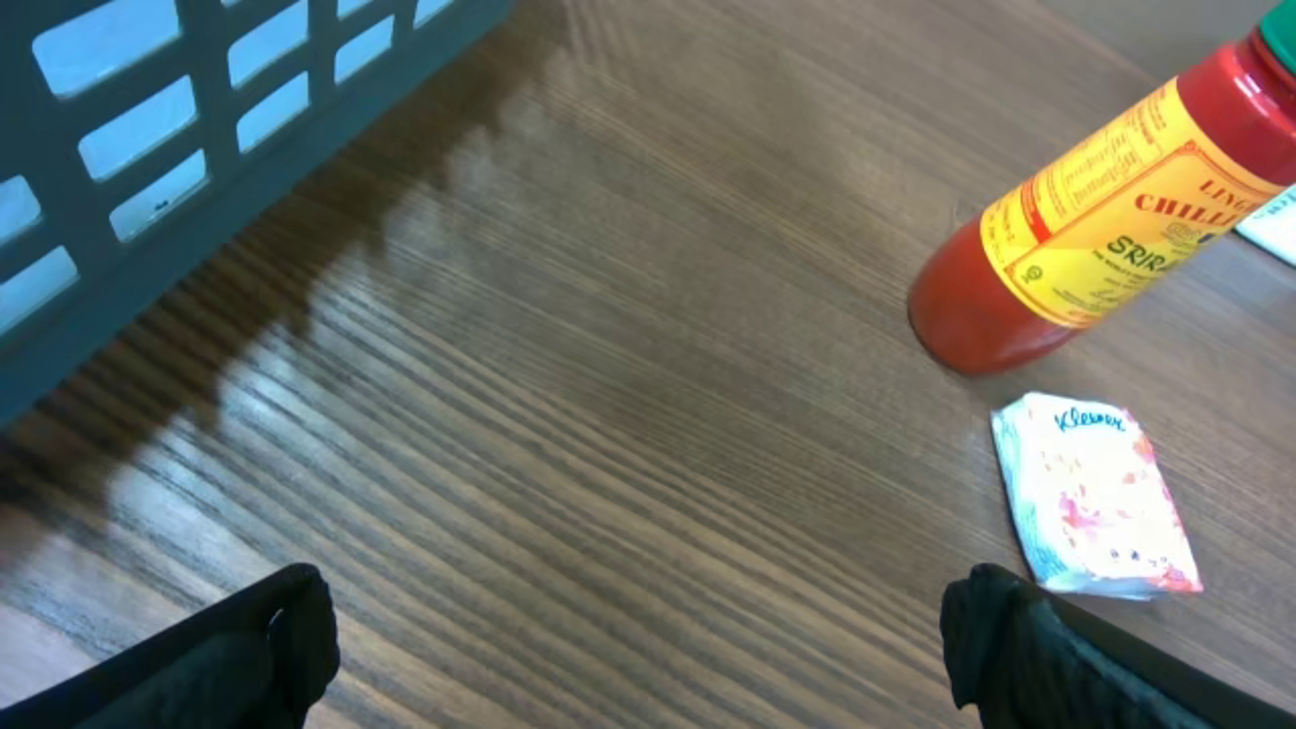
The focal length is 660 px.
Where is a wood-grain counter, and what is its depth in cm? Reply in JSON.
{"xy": [610, 365], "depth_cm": 22.9}
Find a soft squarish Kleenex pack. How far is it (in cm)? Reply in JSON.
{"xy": [1094, 499], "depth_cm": 24.0}
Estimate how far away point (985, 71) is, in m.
0.42
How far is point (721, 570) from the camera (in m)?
0.21
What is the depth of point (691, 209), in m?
0.28
